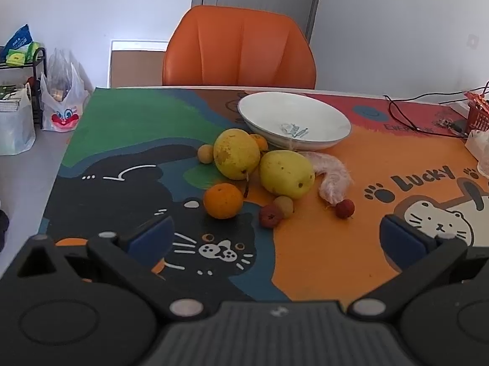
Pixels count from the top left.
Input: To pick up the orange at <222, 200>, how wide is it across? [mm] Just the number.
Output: 44
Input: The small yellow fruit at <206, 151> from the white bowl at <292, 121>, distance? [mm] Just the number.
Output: 216
